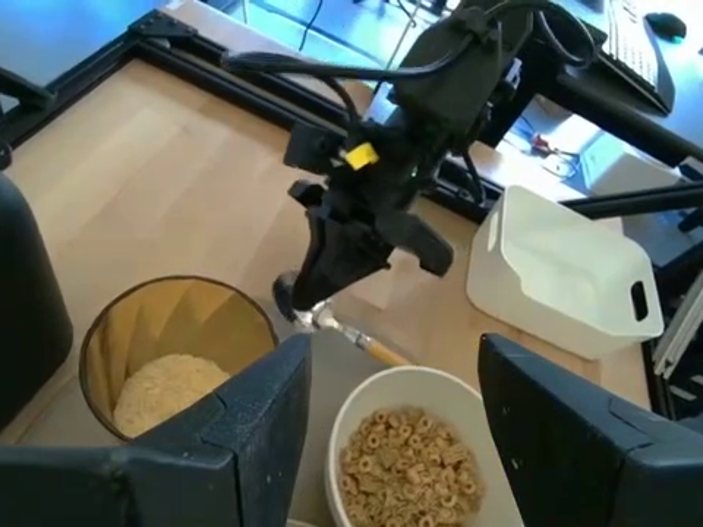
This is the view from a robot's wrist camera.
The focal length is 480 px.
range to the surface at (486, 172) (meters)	0.674
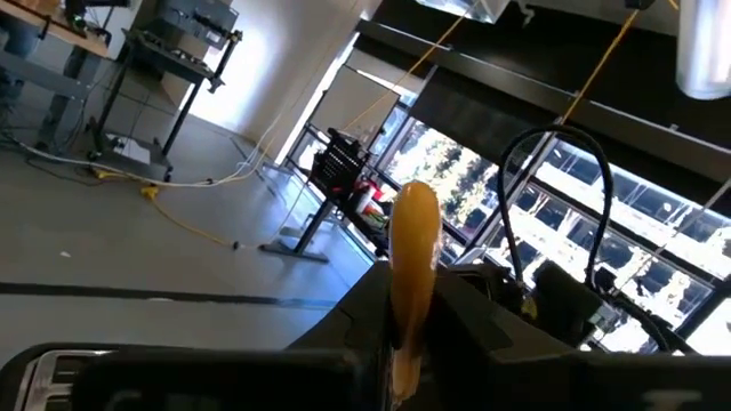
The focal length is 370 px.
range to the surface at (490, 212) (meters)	3.662
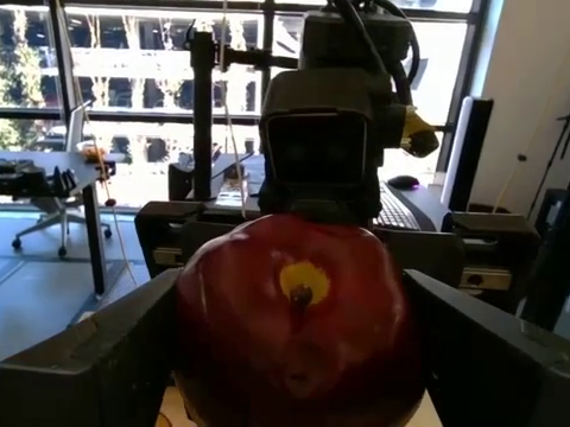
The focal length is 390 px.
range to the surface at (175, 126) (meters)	3.217
